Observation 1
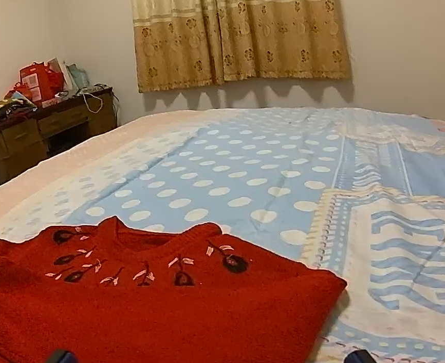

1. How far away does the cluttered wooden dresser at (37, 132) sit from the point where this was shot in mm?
1849
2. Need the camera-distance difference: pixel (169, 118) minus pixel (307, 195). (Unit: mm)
857
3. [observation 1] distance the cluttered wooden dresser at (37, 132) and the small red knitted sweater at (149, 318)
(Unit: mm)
2053
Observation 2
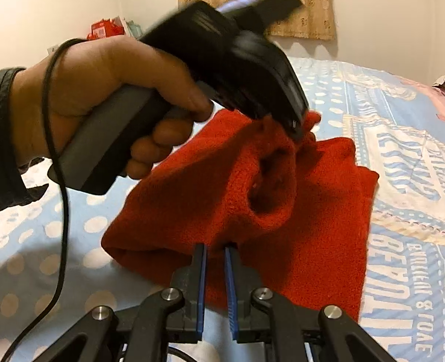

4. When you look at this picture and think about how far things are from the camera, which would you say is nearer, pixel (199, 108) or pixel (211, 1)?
pixel (199, 108)
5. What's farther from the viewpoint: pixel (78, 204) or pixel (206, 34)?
pixel (78, 204)
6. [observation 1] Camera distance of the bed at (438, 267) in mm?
251
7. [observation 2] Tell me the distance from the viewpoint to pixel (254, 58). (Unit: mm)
107
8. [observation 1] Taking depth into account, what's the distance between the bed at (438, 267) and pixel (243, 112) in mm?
1008
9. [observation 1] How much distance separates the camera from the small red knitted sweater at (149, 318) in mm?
222
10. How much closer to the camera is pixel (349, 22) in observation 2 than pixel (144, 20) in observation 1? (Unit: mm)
804
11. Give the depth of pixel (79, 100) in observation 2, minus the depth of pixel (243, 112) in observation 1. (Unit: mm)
-1093
